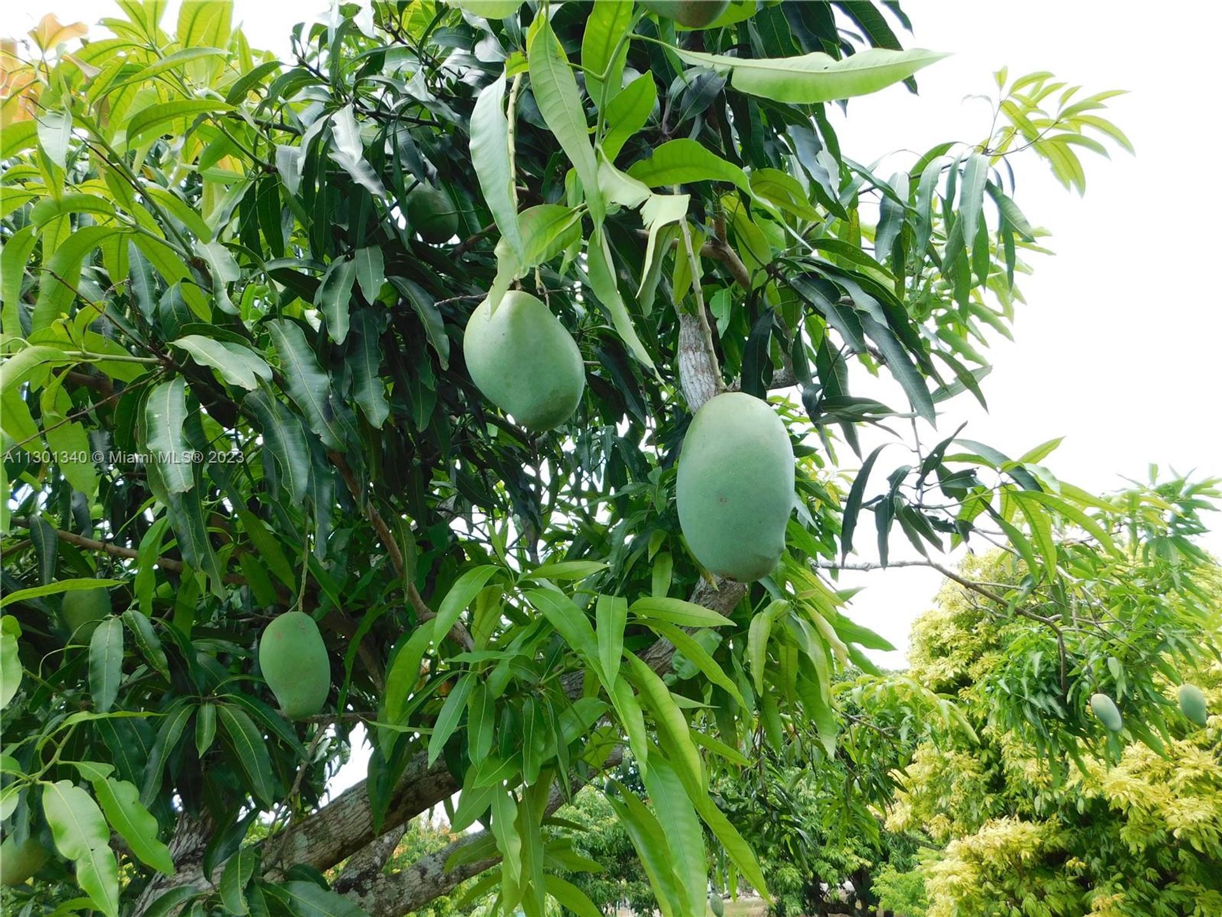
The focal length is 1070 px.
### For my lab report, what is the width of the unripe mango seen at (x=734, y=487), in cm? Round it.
about 10 cm

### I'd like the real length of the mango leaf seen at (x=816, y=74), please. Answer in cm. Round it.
about 17 cm

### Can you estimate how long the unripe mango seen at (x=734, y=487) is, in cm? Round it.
about 16 cm

